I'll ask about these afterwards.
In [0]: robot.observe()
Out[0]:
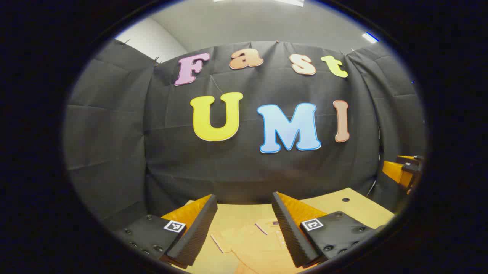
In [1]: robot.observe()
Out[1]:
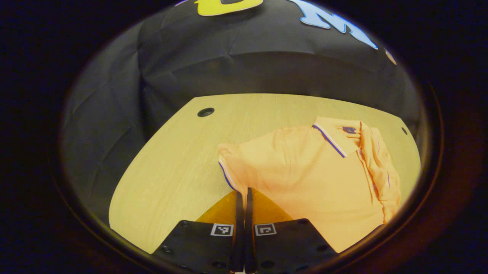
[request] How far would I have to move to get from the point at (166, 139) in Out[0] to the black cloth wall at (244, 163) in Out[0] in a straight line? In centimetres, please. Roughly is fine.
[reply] 60
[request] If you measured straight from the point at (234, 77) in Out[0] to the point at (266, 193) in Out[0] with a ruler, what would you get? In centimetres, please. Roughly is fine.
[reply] 96
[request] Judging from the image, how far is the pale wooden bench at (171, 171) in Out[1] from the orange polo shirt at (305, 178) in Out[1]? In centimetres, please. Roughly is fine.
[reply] 25
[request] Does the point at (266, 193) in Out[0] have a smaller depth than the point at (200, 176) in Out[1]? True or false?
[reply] false
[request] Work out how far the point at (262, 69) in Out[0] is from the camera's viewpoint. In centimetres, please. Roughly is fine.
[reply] 75
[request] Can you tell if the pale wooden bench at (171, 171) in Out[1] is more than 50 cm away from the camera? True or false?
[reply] false
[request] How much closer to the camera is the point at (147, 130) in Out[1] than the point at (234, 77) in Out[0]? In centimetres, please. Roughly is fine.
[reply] 12
